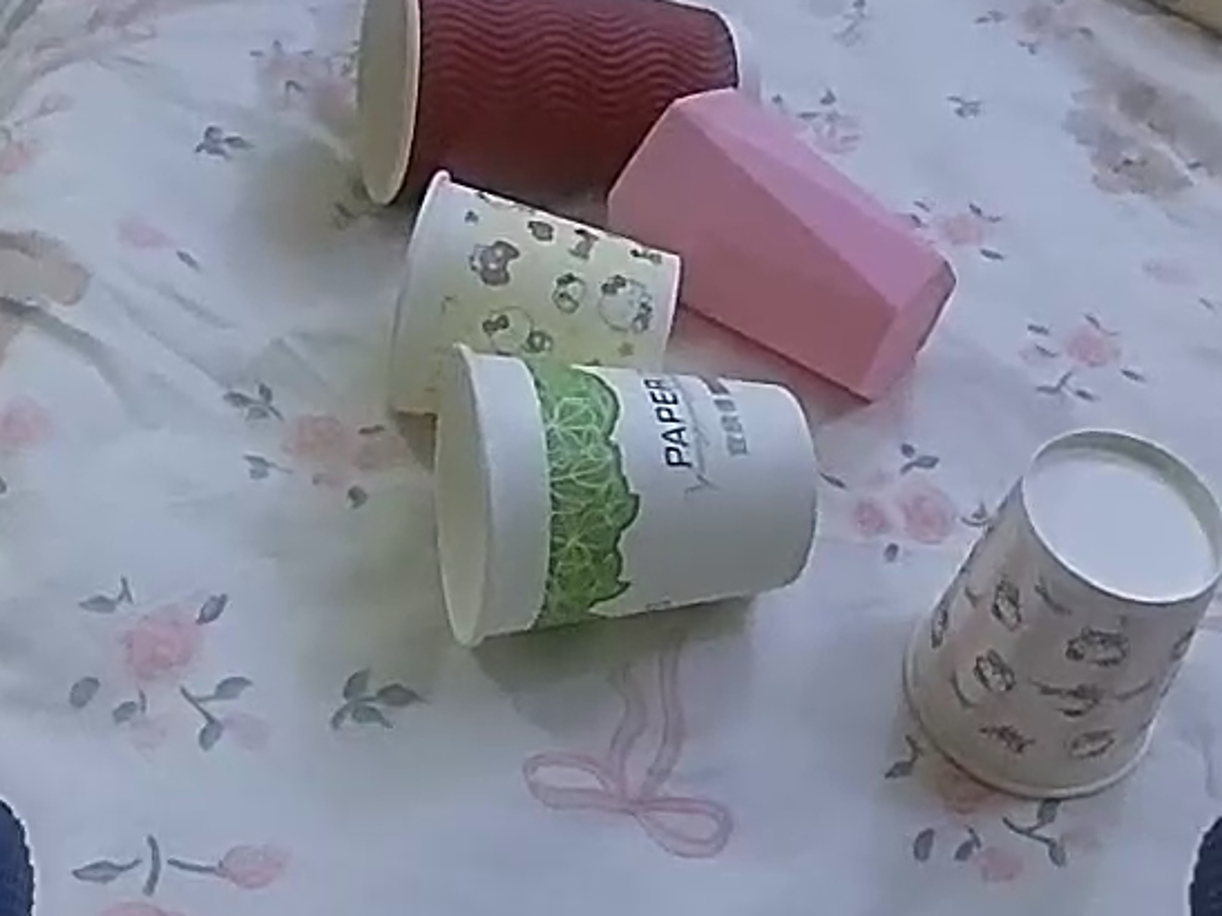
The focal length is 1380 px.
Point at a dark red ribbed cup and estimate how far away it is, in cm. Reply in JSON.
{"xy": [492, 79], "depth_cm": 42.0}
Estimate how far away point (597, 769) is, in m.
0.306
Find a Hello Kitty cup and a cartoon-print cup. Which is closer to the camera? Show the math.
Hello Kitty cup: at (506, 280), depth: about 35.1 cm
Cartoon-print cup: at (1064, 624), depth: about 28.9 cm
Comparison: 28.9 < 35.1
Closer: cartoon-print cup
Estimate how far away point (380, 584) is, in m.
0.343
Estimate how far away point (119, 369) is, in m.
0.373
